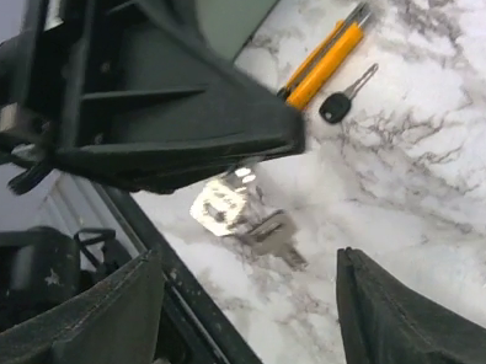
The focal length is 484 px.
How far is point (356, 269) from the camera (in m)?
0.123
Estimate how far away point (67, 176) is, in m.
0.682
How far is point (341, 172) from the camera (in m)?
0.395
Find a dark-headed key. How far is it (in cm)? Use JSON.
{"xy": [341, 101], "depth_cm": 41.4}
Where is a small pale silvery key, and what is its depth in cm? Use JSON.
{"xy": [273, 232], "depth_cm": 41.6}
